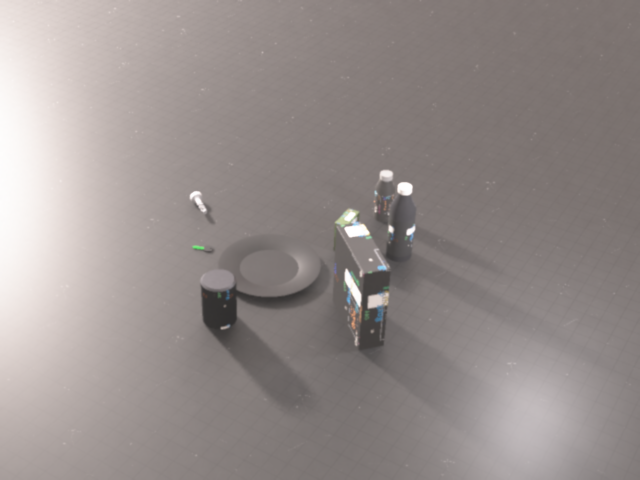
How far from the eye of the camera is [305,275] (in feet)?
7.24

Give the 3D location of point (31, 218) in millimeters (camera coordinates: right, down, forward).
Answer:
(-700, -52, 2372)

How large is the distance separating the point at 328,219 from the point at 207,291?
499 mm

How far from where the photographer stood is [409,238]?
88.30 inches

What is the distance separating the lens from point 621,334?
209.2cm

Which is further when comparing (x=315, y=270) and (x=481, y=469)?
(x=315, y=270)

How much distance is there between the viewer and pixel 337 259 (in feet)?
6.78

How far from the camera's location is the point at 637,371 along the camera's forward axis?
6.561ft

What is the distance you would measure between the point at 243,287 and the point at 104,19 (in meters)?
1.56

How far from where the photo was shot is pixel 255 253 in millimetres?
2279

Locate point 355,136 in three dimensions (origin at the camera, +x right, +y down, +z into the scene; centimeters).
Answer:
(10.0, -29.0, 274.2)

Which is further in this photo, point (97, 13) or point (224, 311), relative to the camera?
point (97, 13)

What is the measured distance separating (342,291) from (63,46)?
157.6cm

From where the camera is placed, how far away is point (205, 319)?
6.757 ft

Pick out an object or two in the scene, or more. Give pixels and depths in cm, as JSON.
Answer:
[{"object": "box", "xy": [361, 285], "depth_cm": 193.3}]

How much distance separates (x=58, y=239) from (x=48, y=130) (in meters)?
0.53

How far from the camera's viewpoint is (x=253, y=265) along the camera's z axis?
2241 mm

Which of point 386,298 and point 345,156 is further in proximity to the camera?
point 345,156
